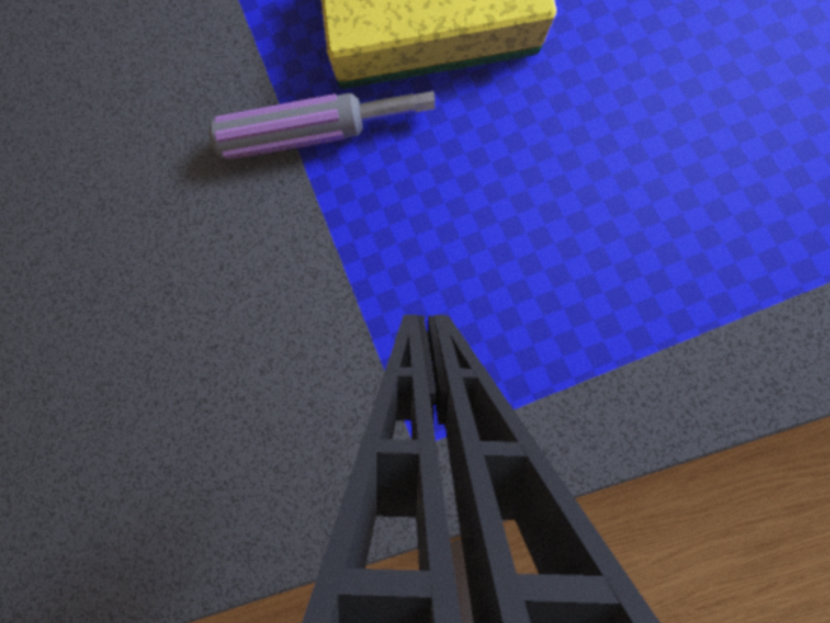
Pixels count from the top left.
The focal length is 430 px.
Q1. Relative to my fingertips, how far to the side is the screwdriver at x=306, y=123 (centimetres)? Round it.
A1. Just about 5 centimetres to the left.

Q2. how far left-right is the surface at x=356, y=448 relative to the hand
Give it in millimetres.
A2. About 24 millimetres to the left, I think.

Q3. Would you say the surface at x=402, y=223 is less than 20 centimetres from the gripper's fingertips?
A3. yes

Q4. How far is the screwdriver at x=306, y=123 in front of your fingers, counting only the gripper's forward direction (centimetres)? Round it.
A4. About 12 centimetres.

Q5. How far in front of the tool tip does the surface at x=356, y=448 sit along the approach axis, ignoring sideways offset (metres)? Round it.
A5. 0.05 metres in the pointing direction.

